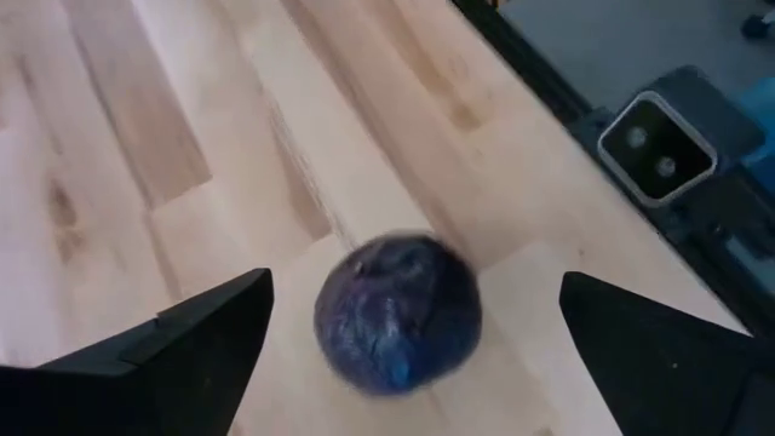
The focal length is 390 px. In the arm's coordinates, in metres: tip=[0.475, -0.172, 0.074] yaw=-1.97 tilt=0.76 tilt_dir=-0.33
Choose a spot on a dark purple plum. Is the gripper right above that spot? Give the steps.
Dark purple plum: at (397, 316)
Going straight down, the gripper lands at: (426, 306)
Offset right in the image: about -0.009 m
Offset up in the image: about -0.002 m
Image right, in the arm's axes = (cos(yaw), sin(yaw)) = (cos(-1.97), sin(-1.97)) = (-0.389, -0.921)
Image up, in the arm's axes = (-sin(yaw), cos(yaw)) = (0.921, -0.389)
Move = offset right * image right + offset up * image up = -0.009 * (-0.389, -0.921) + (-0.002) * (0.921, -0.389) = (0.002, 0.009) m
New position = tip + move = (0.475, -0.172) + (0.002, 0.009) = (0.477, -0.163) m
Length of the move = sqrt(0.002^2 + 0.009^2) = 0.009 m
Lined up (within 0.02 m)? 0.009 < 0.02, so yes
